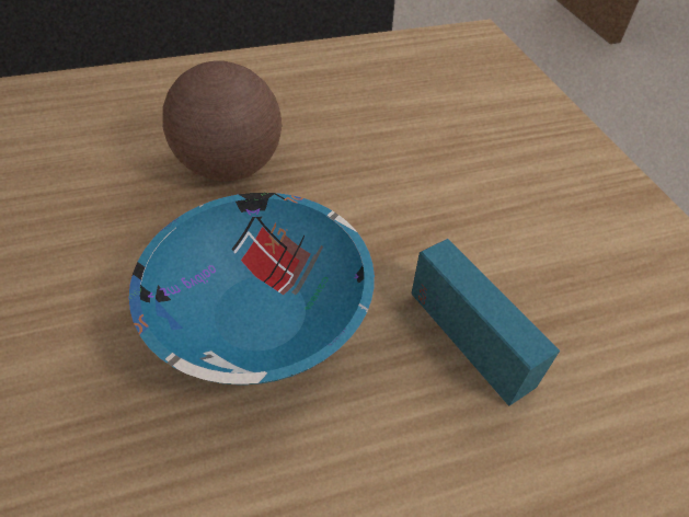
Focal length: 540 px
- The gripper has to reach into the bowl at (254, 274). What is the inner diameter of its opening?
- roughly 9.8 cm
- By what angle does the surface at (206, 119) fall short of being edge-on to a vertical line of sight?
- roughly 39°
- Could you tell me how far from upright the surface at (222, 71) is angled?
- roughly 82°
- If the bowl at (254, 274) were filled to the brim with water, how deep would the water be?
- roughly 2.9 cm
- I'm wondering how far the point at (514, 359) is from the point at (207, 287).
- roughly 14.5 cm
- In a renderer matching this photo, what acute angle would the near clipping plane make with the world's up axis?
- roughly 50°
